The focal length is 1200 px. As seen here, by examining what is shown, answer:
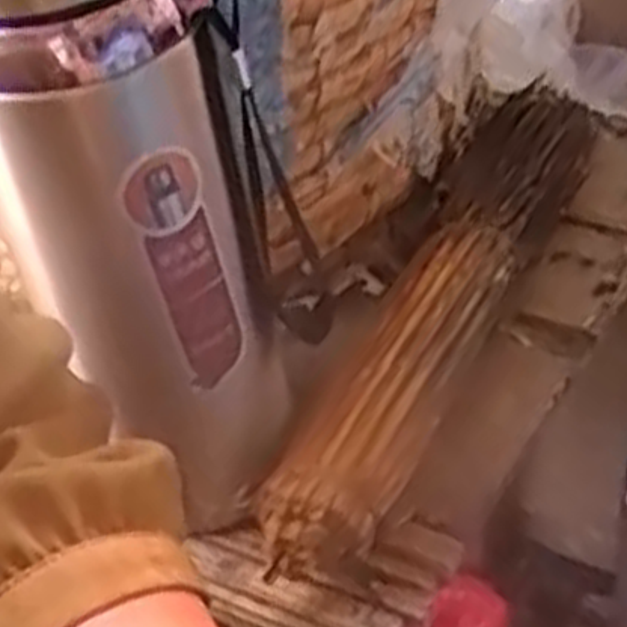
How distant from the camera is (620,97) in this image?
0.64 meters

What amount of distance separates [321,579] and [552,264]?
196 mm

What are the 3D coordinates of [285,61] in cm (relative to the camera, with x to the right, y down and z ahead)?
(-1.0, -8.8, 43.2)

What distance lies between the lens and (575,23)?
2.277 ft

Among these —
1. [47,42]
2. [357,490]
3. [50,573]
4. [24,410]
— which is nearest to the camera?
[50,573]

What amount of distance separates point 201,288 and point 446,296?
12.9 centimetres

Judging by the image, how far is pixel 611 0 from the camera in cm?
67.7

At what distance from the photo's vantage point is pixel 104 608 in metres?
0.27

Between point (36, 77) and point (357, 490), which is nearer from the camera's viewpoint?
point (36, 77)

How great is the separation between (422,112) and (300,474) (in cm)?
17.8

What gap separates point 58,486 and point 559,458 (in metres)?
0.62

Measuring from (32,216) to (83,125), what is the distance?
0.103ft

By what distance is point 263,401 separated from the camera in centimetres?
42.8

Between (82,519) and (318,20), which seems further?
(318,20)

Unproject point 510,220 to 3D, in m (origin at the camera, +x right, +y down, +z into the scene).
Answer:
(0.083, -0.039, 0.507)

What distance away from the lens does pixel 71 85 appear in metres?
0.34

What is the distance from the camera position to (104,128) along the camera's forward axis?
0.35m

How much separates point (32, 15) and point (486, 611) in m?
0.58

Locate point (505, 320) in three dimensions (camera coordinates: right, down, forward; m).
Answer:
(0.084, 0.003, 0.524)

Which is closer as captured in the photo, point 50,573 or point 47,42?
point 50,573

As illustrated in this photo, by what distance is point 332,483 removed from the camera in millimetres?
403

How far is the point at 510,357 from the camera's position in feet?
1.67

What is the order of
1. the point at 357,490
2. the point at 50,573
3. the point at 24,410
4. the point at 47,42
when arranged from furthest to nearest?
the point at 357,490 > the point at 47,42 > the point at 24,410 > the point at 50,573
